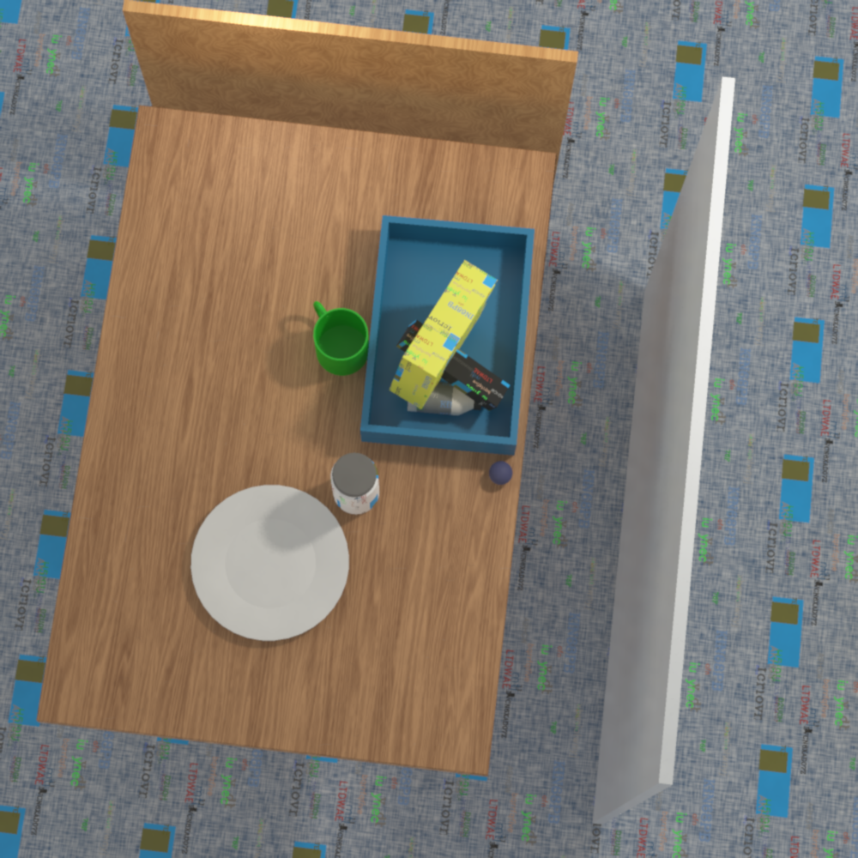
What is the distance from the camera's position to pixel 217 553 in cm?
333.0

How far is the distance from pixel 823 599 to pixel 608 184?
0.985 m

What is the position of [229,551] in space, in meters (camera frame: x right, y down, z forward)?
(-0.332, 0.204, 3.335)

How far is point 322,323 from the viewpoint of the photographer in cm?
336.8

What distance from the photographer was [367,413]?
332.2 cm

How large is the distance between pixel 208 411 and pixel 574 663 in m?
1.041

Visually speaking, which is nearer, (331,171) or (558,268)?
(331,171)

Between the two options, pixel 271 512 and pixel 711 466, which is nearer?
pixel 271 512

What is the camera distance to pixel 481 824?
3.943 m

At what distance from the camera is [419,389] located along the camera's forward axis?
10.722 feet

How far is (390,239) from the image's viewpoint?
347.3 centimetres

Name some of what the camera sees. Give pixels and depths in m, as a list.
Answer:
- mug (341, 340): 3.427 m
- plate (269, 562): 3.331 m

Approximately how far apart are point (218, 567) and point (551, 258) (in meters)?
1.241

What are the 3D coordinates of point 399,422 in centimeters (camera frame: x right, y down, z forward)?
(-5.0, -1.1, 339.3)

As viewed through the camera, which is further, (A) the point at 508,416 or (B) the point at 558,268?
(B) the point at 558,268

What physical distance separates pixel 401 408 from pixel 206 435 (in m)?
0.333

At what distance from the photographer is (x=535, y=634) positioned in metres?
4.036

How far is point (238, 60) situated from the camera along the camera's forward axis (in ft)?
11.414
